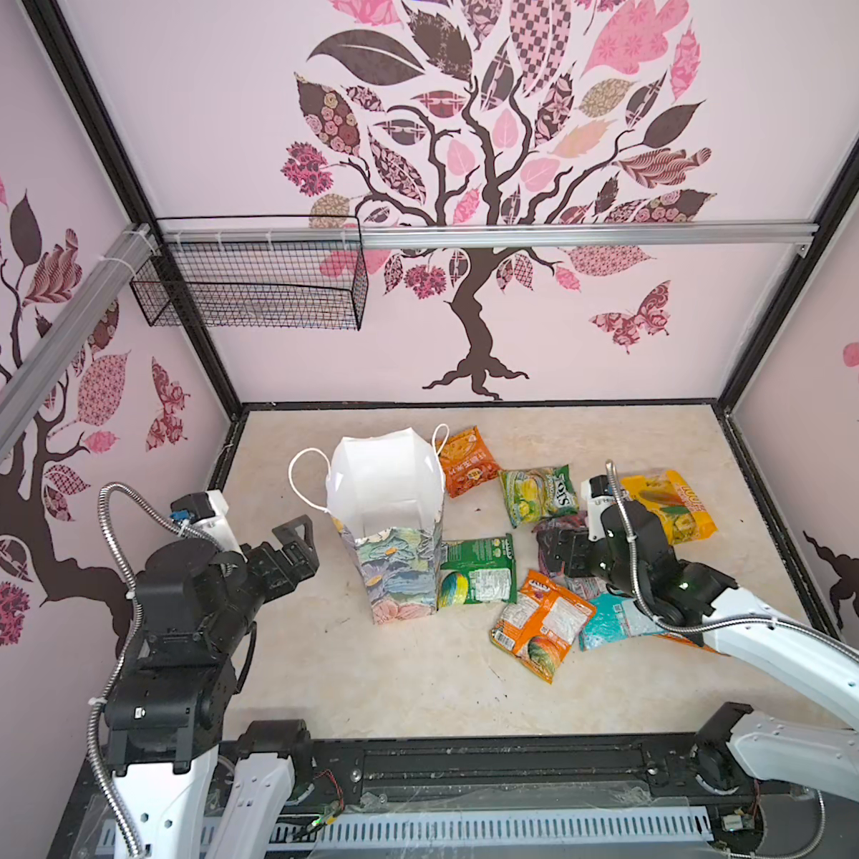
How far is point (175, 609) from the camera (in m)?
0.431
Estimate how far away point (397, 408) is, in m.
1.226
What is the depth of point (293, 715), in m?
0.804
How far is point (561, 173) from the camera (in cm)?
88.0
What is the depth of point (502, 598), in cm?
90.8
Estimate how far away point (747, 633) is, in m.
0.526
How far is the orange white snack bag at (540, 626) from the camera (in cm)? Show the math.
Physical size: about 12.4 cm
Edges: (507, 606), (573, 646)
Apparent size = sqrt((573 - 507)^2 + (646 - 606)^2) = 77 px
Focal length: about 520 px
Depth = focal length * physical size / apparent size = 520 * 12.4 / 77 = 83.7 cm
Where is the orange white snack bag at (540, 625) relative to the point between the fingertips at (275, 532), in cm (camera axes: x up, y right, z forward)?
-18.5, 36.7, 19.7
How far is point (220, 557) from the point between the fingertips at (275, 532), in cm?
20.5
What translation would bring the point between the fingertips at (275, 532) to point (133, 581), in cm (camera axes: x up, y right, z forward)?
-0.4, -3.4, -23.5
